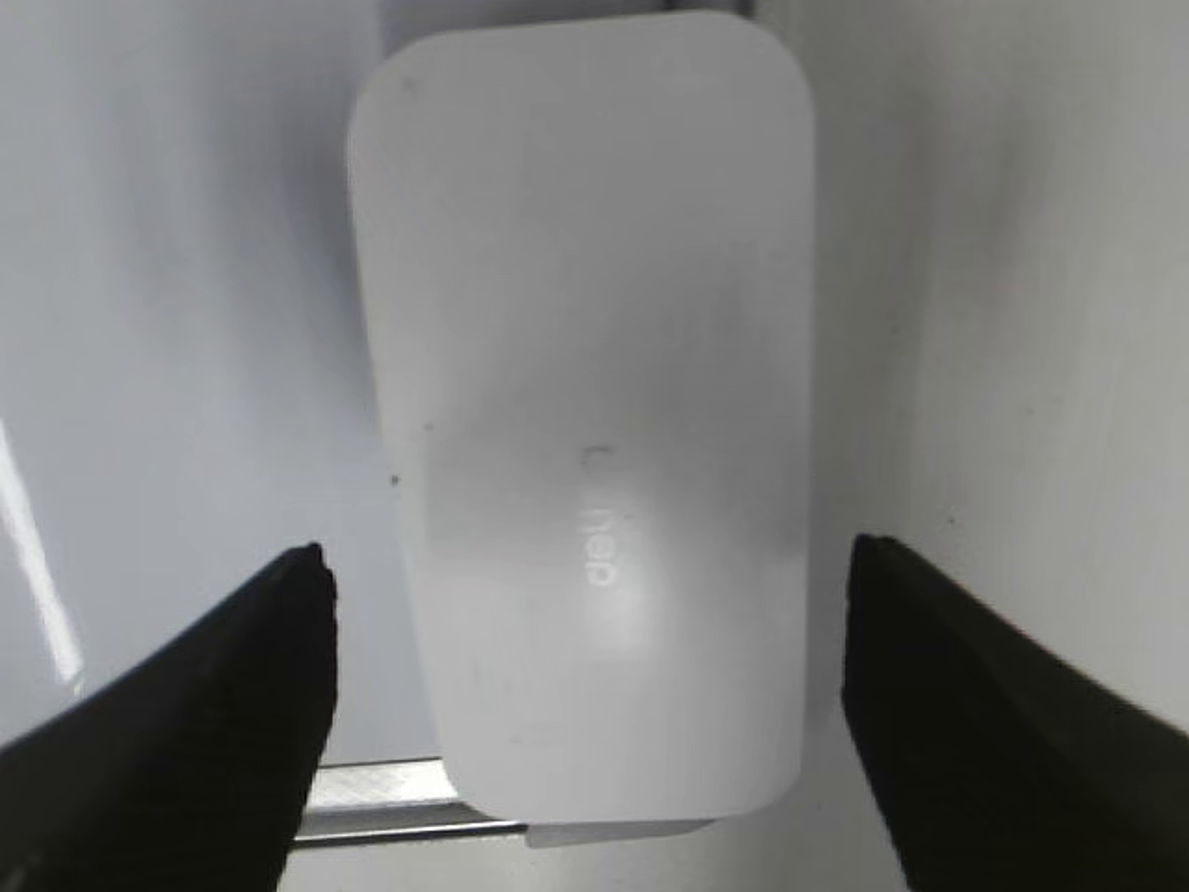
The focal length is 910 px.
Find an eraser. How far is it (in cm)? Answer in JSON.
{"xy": [586, 372], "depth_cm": 13.1}
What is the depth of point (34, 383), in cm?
16.1
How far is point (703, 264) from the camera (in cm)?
12.7
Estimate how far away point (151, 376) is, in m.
0.161
